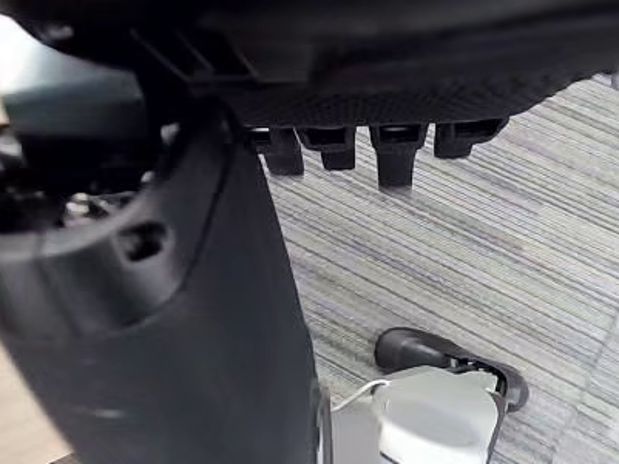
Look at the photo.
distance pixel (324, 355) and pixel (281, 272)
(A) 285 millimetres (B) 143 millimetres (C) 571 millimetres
(C)
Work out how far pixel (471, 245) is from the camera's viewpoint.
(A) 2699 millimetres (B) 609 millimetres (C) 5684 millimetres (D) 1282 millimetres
(B)
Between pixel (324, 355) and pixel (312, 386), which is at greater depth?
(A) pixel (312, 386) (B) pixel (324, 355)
(B)
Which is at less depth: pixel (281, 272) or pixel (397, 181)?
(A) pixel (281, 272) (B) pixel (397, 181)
(A)
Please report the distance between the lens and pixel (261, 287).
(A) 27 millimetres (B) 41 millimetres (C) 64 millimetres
(C)
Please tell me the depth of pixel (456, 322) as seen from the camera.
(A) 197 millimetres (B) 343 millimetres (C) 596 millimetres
(C)
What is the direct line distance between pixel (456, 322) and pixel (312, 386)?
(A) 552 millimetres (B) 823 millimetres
(A)
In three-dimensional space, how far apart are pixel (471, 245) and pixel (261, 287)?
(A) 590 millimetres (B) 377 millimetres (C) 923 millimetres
(A)
